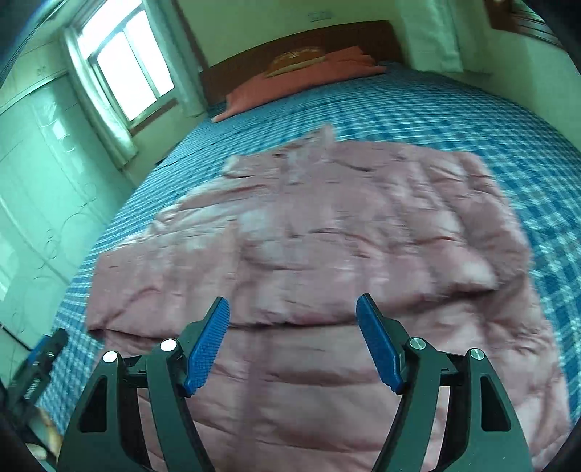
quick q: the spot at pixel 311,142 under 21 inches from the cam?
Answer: Yes
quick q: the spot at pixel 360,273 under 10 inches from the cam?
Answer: Yes
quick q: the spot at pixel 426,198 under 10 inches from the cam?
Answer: Yes
